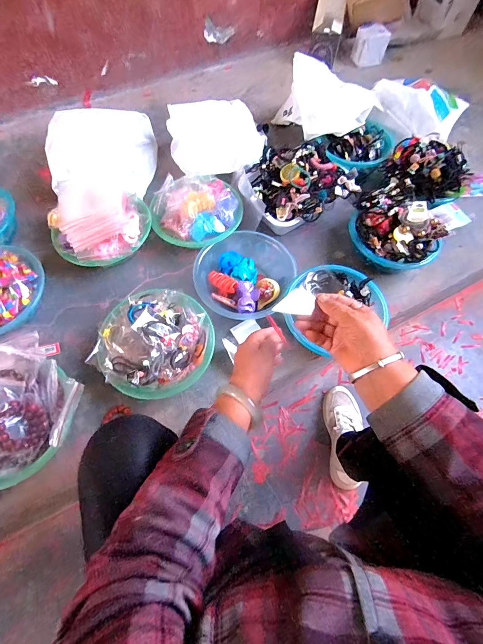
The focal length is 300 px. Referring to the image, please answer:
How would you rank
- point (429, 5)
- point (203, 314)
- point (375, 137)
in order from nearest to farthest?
point (203, 314) → point (375, 137) → point (429, 5)

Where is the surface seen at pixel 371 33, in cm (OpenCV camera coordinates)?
(50.3, -111.4, 115.4)

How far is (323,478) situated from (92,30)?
1.52m

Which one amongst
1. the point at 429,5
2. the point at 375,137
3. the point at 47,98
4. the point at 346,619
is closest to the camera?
the point at 346,619

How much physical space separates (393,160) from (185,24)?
2.995 ft

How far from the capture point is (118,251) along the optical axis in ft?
2.37

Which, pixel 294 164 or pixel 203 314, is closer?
pixel 203 314

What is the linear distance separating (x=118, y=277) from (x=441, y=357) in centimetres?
97.4

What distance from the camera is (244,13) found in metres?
1.13

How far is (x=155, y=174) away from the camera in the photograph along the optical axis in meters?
0.92

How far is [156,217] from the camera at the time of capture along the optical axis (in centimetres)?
77.5

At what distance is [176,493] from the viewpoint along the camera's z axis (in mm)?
307

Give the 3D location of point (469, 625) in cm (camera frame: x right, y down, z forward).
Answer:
(16.1, 21.4, 21.1)

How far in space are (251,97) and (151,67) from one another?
38.7 centimetres

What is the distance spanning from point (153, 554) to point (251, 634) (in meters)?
0.11

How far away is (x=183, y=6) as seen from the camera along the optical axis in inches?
40.77

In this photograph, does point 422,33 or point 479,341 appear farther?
point 422,33

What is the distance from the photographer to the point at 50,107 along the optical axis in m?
1.07

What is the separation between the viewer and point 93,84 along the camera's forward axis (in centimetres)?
107.9

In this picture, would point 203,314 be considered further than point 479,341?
No

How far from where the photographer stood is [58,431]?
0.54 metres

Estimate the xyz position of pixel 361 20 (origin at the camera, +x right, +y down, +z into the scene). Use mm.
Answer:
(464, -1169, 1159)

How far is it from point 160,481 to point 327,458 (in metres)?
0.59
